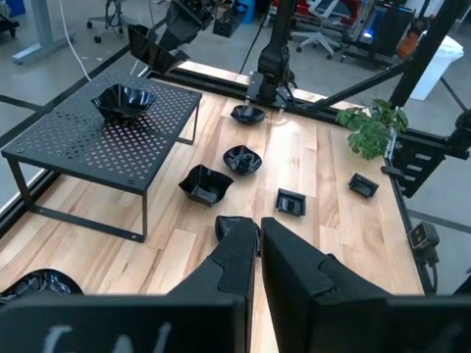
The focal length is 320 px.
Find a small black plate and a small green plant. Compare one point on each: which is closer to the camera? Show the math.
Small black plate: pixel (291, 200), depth ≈ 67.3 cm
Small green plant: pixel (372, 127), depth ≈ 80.9 cm
Compare the depths: 67.3 < 80.9
Closer: small black plate
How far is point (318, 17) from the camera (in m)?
3.724
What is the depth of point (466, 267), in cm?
181.3
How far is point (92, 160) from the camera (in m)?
0.466
